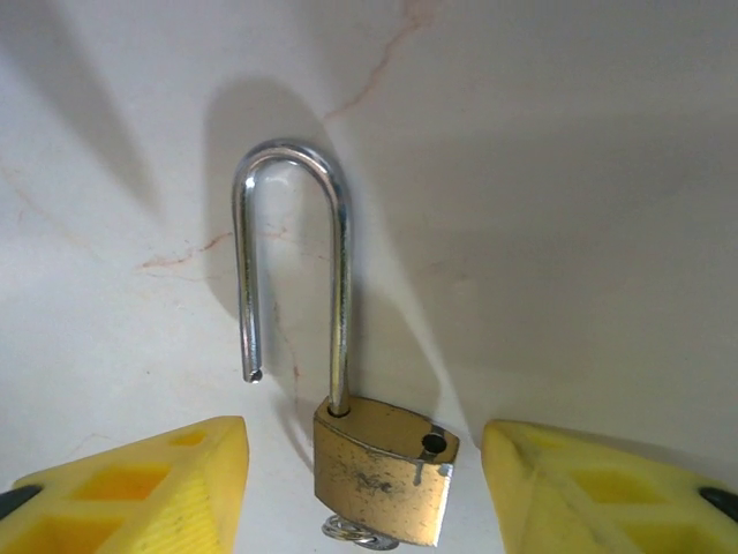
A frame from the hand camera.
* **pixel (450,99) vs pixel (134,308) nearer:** pixel (450,99)
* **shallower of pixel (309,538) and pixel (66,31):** pixel (66,31)
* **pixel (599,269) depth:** 69 mm
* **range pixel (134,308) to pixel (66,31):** 63 mm
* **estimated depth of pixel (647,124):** 58 mm
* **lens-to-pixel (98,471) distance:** 69 mm
